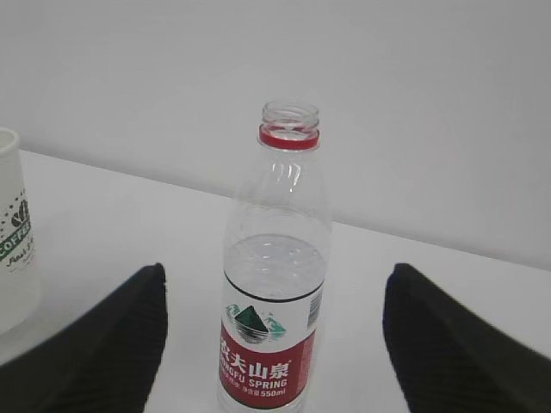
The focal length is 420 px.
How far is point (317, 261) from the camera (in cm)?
23.6
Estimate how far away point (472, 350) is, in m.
0.07
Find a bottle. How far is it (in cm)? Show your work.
Position in the image: (276, 285)
Opposite edges: (223, 254), (327, 263)
Size in the image = √((327 - 223)² + (263 - 254)²) = 104 px
Actual size ≈ 6.1 cm
Depth = focal length · actual size / size in the image = 420 · 6.1 / 104 = 24.6 cm
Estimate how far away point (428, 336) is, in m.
0.09
